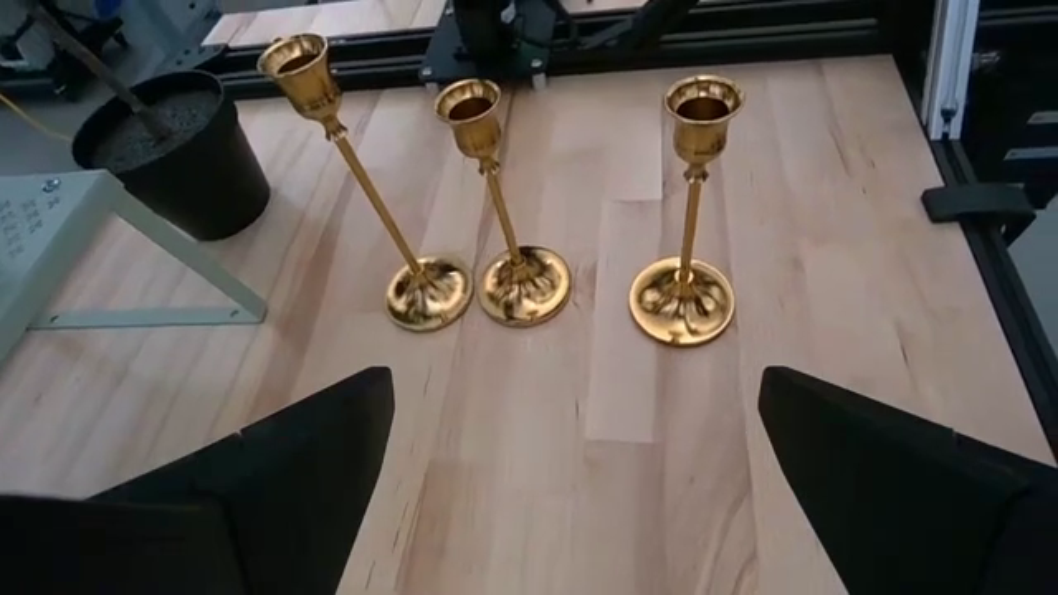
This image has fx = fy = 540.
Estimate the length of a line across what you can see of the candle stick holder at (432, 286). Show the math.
Actual size ≈ 19.6 cm
Edges: (292, 36), (444, 324)
Apparent size = √((444 − 292)² + (324 − 36)²) = 326 px
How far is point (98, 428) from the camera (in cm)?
37.9
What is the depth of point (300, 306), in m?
0.410
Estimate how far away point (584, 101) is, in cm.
48.9
